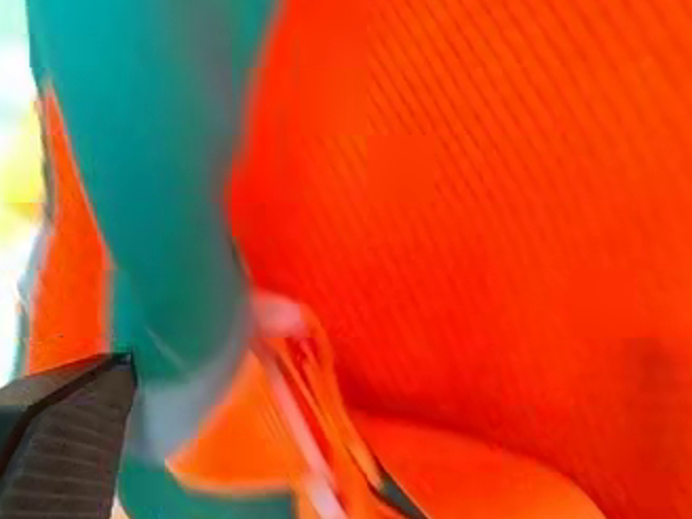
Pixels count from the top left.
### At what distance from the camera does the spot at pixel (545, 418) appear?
About 0.123 meters.

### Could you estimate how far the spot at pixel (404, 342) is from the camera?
About 0.130 meters.

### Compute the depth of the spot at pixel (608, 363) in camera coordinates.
About 0.114 meters.

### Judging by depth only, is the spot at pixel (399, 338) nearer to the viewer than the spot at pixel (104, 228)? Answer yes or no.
No.

